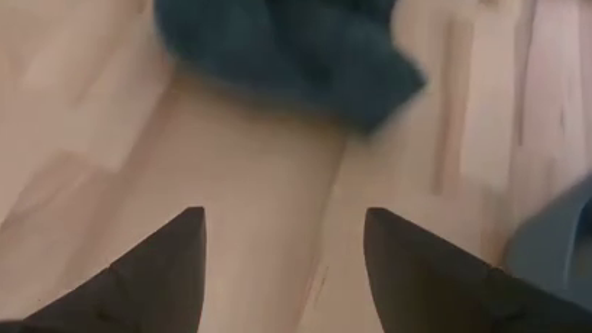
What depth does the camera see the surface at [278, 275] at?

I'd say 29.8 centimetres.

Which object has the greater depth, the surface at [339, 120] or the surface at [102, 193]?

The surface at [339, 120] lies farther out.

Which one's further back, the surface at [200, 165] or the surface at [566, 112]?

The surface at [566, 112] is deeper.

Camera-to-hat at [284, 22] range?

It's roughly 33.2 centimetres from the lens.

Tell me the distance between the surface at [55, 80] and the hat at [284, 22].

It's about 16.7 centimetres.

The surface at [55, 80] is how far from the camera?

It's 31.0 centimetres away.

